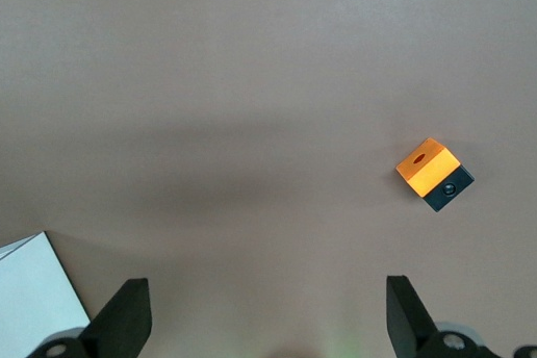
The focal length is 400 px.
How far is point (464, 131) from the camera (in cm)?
62.0
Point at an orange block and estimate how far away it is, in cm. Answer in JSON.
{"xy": [432, 162], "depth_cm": 55.4}
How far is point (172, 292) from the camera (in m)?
0.689
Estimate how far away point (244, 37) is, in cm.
59.9
